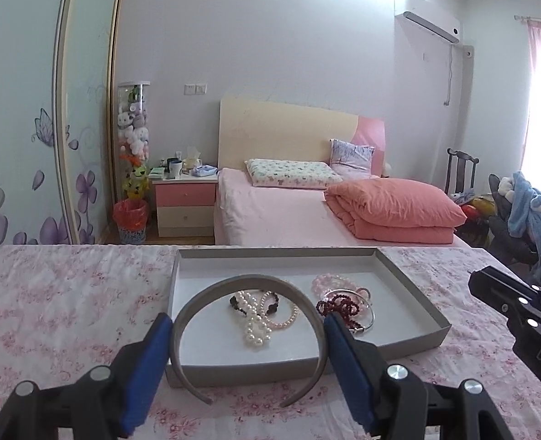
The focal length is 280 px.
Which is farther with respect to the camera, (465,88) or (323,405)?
(465,88)

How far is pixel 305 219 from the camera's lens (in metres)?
1.43

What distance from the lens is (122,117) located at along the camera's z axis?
1.72 meters

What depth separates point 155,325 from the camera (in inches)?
3.82

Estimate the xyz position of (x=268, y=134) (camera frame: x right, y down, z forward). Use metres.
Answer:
(-0.011, -0.676, 2.150)

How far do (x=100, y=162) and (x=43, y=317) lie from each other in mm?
1838

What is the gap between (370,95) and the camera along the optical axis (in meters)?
2.27

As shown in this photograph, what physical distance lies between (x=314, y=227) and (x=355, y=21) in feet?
6.59

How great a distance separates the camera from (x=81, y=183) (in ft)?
4.65

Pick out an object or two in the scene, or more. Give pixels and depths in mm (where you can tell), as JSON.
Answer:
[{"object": "dark red bead bracelet", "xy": [342, 307]}, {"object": "white floor", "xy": [392, 310], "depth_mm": 347}, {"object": "pink floral cloth", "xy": [45, 316], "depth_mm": 247}, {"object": "thin silver bangle", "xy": [367, 323]}, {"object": "pale pink bead bracelet", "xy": [331, 282]}]

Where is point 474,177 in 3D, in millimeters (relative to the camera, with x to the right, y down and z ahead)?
(2048, -484, 2254)

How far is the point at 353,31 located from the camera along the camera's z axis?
200.3 centimetres

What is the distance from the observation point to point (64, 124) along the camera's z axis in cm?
110.5

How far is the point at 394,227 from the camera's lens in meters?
1.25

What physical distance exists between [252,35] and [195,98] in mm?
695

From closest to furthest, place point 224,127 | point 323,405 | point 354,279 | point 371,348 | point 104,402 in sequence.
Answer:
point 104,402
point 371,348
point 323,405
point 354,279
point 224,127

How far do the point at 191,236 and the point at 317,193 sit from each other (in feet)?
3.13

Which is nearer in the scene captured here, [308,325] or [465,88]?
[308,325]
